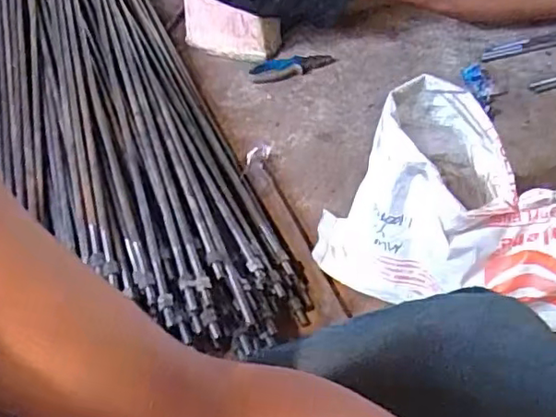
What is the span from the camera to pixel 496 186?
74.0 centimetres

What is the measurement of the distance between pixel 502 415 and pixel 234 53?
1.075 meters

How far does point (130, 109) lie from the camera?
3.416 feet

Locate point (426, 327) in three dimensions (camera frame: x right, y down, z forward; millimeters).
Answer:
(98, 78, 386)

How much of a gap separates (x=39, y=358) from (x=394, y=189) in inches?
22.69

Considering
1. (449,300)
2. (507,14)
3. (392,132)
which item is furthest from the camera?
(507,14)

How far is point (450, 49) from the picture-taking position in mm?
1305

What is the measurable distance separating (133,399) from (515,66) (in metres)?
1.193

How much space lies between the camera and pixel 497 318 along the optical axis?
37.4cm

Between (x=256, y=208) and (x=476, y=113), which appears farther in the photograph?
(x=256, y=208)

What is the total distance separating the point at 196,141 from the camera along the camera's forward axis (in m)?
1.040

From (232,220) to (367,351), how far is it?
0.545 meters

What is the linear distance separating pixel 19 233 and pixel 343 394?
0.173m

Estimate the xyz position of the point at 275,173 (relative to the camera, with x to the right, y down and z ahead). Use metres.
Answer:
(-0.004, -0.061, 1.076)

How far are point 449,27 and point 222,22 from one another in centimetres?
49.2

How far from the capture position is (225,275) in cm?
79.3

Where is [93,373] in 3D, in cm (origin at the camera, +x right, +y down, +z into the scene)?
(-7.8, 7.0, 25.9)

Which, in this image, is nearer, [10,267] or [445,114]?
[10,267]

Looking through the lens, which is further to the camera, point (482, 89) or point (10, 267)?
point (482, 89)

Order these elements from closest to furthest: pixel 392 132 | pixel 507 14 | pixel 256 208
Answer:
pixel 392 132 → pixel 256 208 → pixel 507 14

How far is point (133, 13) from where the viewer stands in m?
1.359

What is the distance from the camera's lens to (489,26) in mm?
1286

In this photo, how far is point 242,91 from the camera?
1263mm
